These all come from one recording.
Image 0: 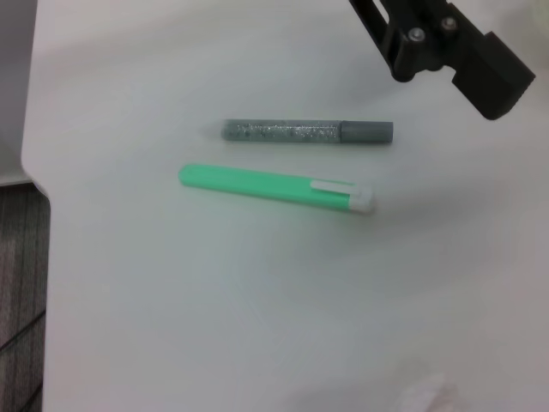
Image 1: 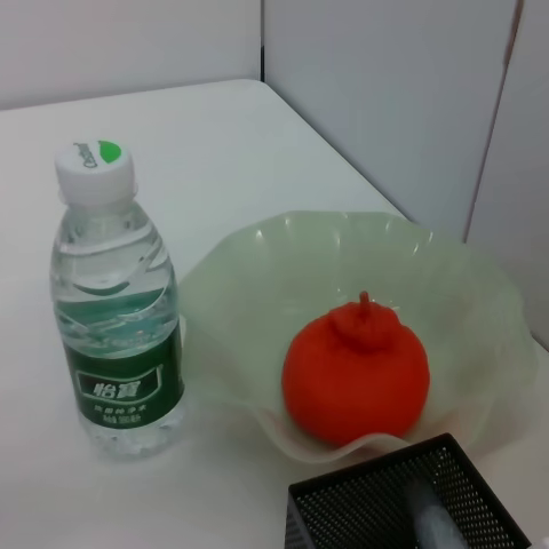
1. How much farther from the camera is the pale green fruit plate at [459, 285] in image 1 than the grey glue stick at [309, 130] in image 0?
13 cm
